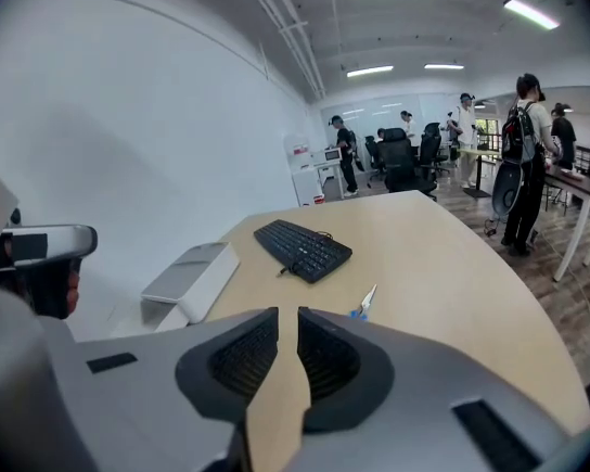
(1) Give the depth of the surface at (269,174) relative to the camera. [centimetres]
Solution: 136.8
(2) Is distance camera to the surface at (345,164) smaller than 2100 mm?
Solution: no
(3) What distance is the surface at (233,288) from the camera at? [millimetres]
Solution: 421
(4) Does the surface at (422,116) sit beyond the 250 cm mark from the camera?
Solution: yes
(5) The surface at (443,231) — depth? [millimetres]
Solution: 382
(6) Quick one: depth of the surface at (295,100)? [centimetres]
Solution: 260.3
